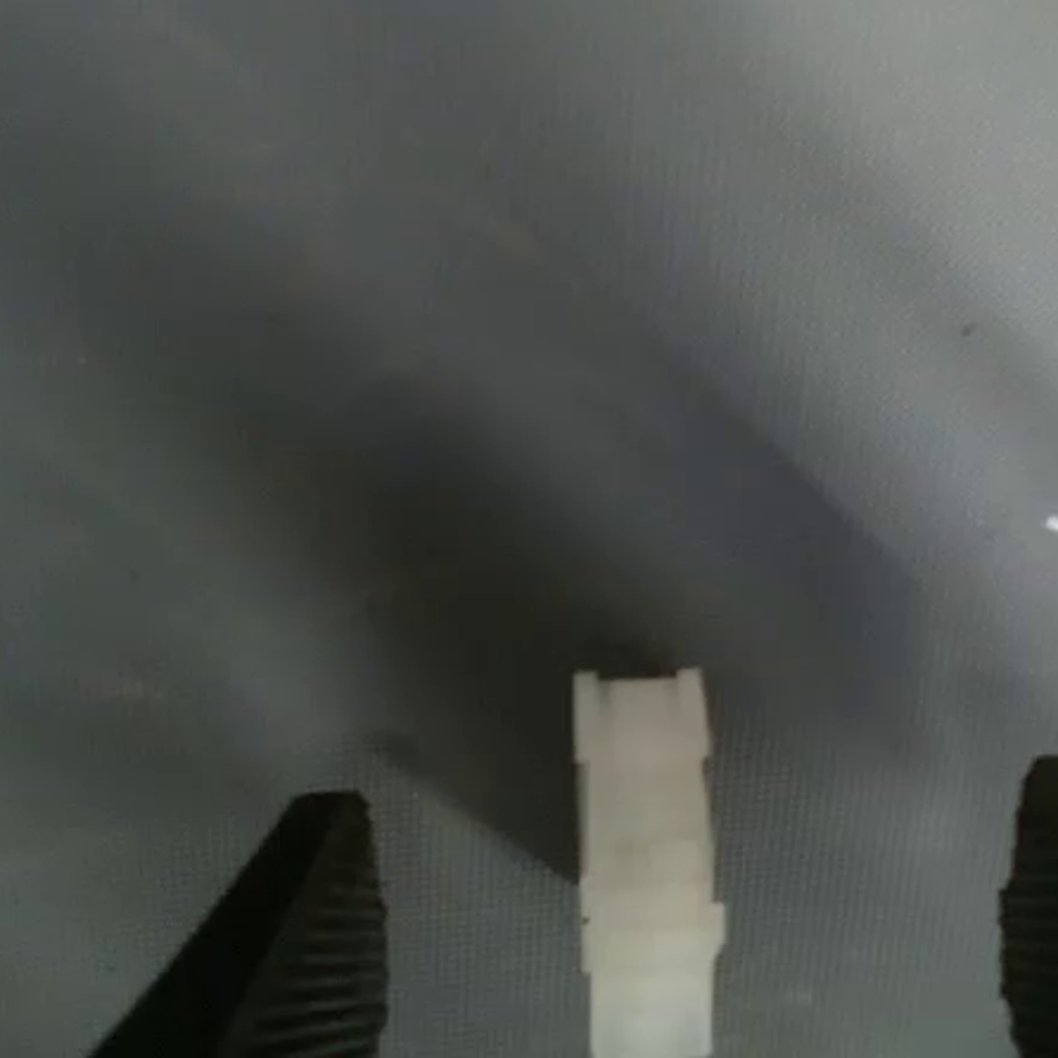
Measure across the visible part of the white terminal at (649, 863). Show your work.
True size ~ 1.0 cm
Edge pixels: (579, 866), (712, 862)
Size in pixels = sqrt((712 - 579)**2 + (866 - 862)**2) = 133 px
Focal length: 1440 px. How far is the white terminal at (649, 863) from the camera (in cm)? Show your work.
Distance = focal length * true size / size in pixels = 1440 * 1.0 / 133 = 10.8 cm
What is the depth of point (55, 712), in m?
0.128
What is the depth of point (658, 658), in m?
0.126
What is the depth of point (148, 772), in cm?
13.1
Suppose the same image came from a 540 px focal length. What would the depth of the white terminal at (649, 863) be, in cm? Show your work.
Distance = focal length * true size / size in pixels = 540 * 1.0 / 133 = 4.1 cm
